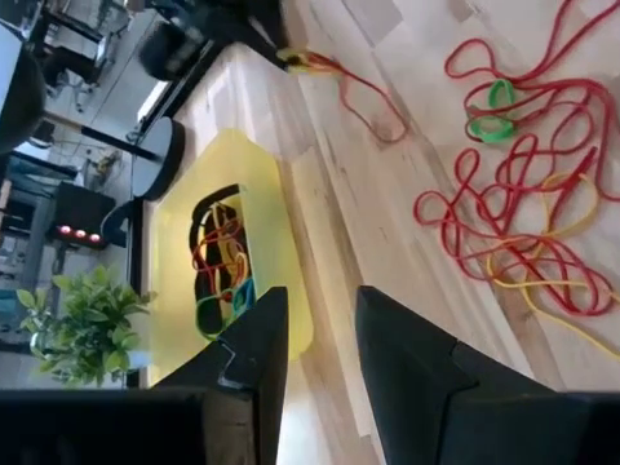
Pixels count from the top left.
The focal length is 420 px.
Determine whether point column 193, row 114 is located at a distance greater than 500 millimetres from the camera. (Y/N) Y
How much further away from here is point column 113, row 80 than point column 408, row 120, in millimeters? 4511
Q: distance between point column 113, row 80 and point column 479, row 348, in millimeters? 5543
How far is point column 583, row 208 from point column 541, row 295, in millimeters? 53
Find the distance between point column 541, row 295 and the camera. [millimeters] 237
Roughly how far is point column 408, row 120 from point column 193, row 114 in the actual scene, in millimeters? 466
